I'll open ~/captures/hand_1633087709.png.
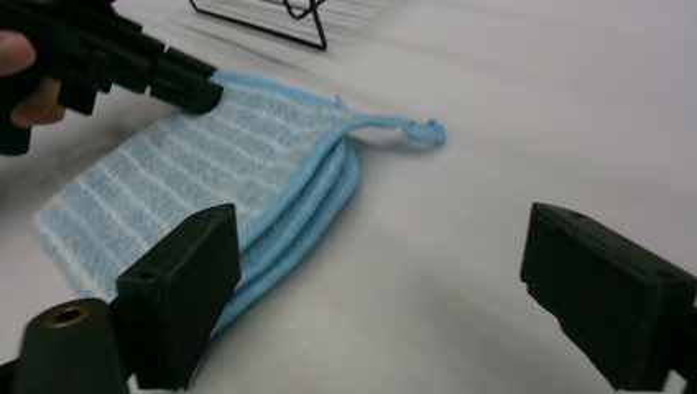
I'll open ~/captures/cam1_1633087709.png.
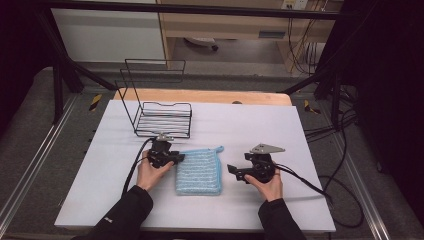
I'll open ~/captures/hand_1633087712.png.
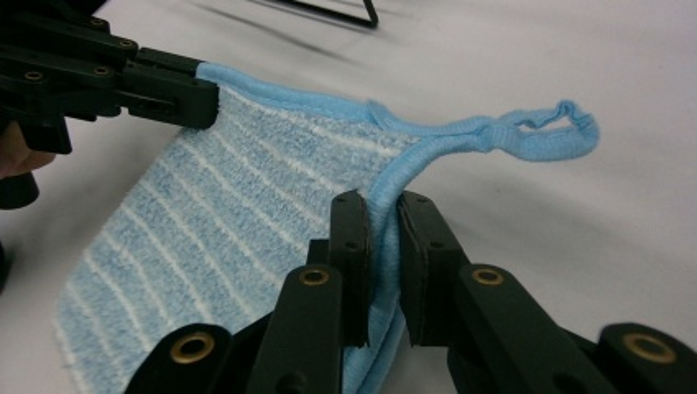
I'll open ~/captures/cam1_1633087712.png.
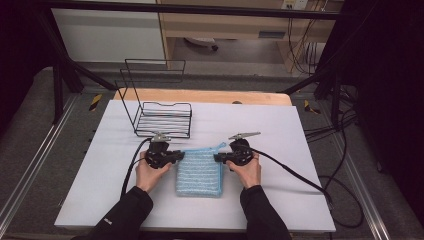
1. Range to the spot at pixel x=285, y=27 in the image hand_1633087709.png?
The depth is 31.5 centimeters.
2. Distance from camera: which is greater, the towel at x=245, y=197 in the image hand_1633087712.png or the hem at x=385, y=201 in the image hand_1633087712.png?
I think the towel.
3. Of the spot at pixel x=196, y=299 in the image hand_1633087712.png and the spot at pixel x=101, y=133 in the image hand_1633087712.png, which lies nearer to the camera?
The spot at pixel x=196, y=299 in the image hand_1633087712.png is nearer the lens.
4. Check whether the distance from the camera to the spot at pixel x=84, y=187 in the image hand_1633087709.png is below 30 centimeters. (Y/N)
Y
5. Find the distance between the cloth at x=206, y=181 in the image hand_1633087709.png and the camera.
Its depth is about 19.1 centimeters.
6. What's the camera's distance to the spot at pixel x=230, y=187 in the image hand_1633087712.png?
Maybe 16.4 centimeters.
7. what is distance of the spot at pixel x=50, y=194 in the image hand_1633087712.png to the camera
About 26.0 centimeters from the camera.
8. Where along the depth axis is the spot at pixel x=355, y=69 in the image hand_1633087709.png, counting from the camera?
Looks like 25.3 centimeters.
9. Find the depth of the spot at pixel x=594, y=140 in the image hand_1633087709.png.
Estimated at 17.5 centimeters.
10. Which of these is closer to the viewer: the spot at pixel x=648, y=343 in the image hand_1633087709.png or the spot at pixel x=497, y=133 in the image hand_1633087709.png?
That's the spot at pixel x=648, y=343 in the image hand_1633087709.png.
